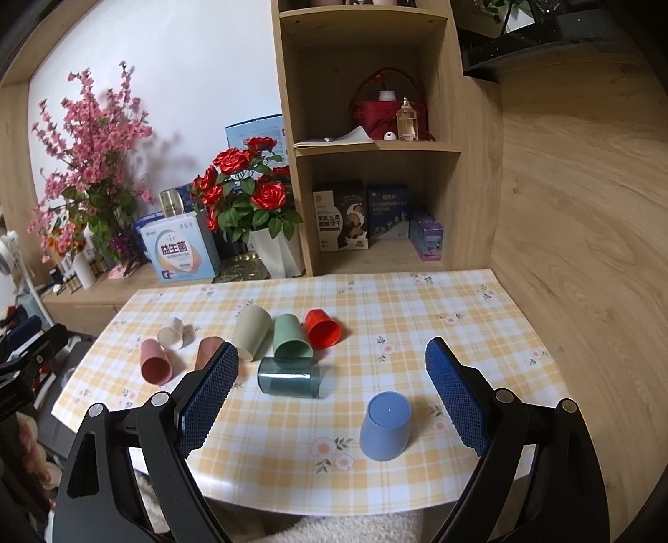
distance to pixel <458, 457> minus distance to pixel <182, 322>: -29.5 cm
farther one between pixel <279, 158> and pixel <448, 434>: pixel <279, 158>
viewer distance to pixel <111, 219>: 91.6 cm
